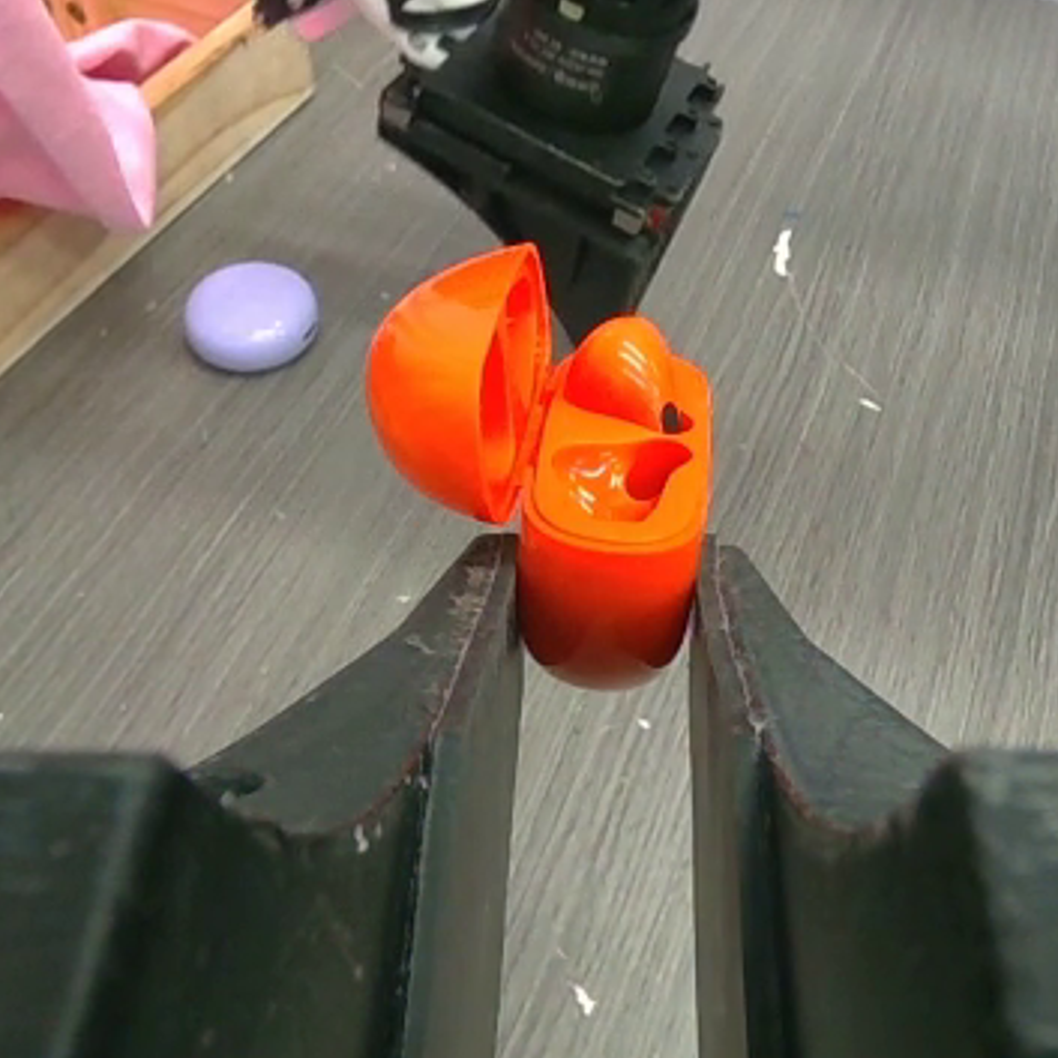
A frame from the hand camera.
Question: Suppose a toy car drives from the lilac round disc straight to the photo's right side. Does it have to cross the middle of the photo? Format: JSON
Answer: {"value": "yes"}

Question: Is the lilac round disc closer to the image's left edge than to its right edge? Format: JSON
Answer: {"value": "yes"}

